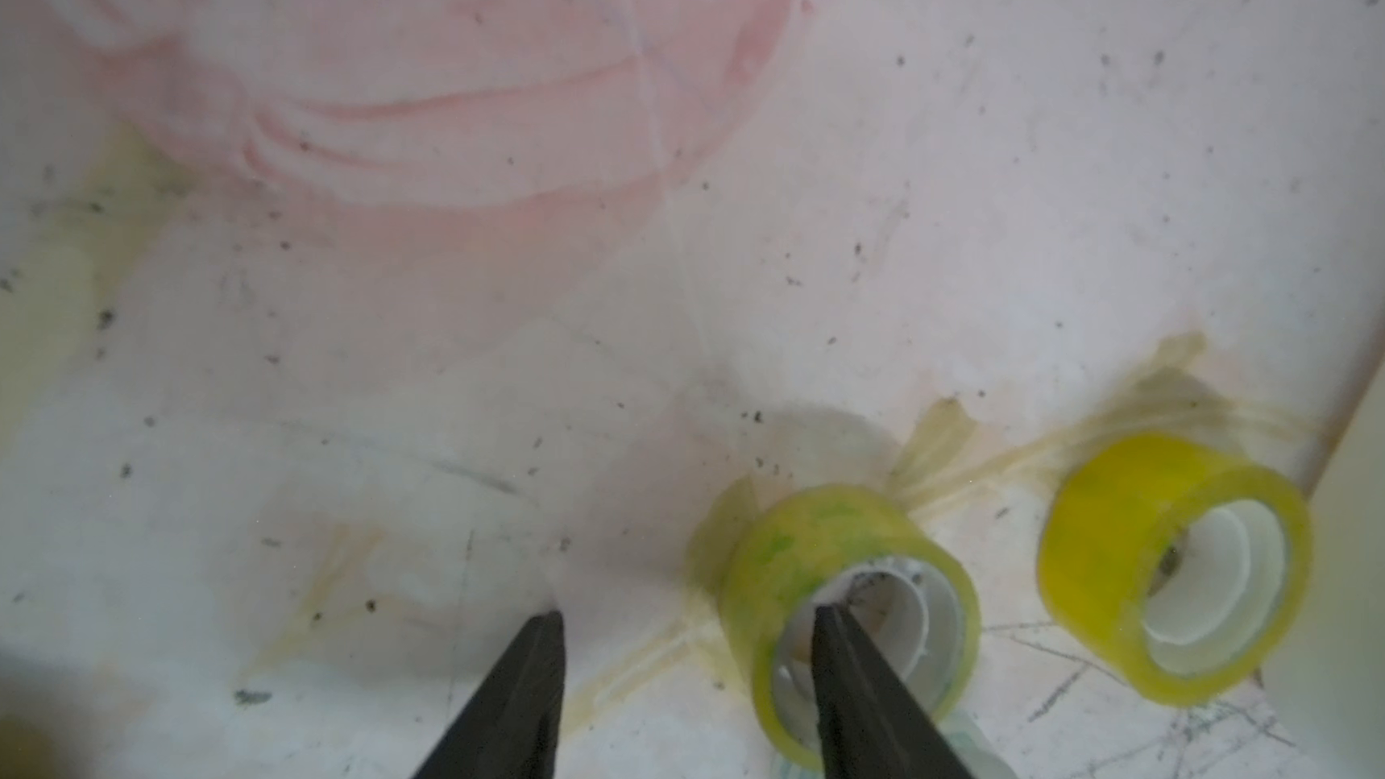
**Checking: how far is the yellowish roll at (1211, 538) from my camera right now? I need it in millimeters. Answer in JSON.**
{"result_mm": 117}

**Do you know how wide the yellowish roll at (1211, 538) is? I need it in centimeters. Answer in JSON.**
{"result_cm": 5.1}

